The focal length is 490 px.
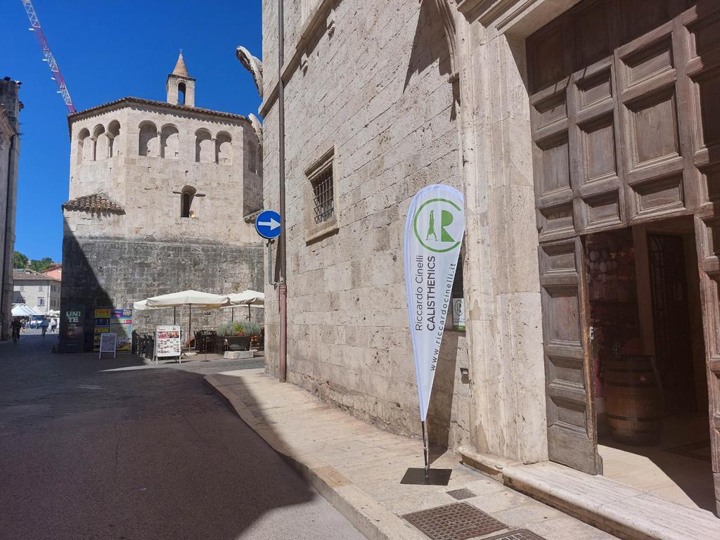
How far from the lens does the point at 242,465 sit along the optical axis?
4980 millimetres

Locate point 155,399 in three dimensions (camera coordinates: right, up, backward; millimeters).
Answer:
(-3795, -2389, -9164)

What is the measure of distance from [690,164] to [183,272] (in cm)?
2331

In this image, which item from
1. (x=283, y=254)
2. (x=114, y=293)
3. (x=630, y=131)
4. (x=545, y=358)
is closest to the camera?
(x=630, y=131)

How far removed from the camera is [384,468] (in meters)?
4.45

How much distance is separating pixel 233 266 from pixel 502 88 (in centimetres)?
2212

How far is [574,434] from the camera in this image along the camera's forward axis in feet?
12.5

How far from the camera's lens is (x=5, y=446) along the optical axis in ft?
18.7

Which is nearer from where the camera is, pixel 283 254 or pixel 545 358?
pixel 545 358

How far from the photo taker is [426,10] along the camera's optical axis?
5.39 metres

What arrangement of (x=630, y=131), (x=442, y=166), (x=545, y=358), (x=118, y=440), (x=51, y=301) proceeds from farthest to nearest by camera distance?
(x=51, y=301) → (x=118, y=440) → (x=442, y=166) → (x=545, y=358) → (x=630, y=131)

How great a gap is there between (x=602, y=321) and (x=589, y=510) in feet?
9.21

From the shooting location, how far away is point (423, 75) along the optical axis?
5.41 metres

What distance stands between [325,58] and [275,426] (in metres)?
5.92

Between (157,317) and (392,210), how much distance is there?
20.1 meters

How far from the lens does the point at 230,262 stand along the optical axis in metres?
25.0

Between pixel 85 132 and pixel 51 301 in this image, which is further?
pixel 51 301

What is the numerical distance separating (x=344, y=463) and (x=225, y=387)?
5.74 m

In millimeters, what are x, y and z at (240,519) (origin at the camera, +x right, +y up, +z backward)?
(-878, -1825, -3625)

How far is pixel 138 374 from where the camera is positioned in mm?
13148

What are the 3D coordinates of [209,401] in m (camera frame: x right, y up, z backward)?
(-2.72, -2.38, -8.97)

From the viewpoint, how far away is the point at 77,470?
479 cm

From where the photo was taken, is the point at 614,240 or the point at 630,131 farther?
the point at 614,240
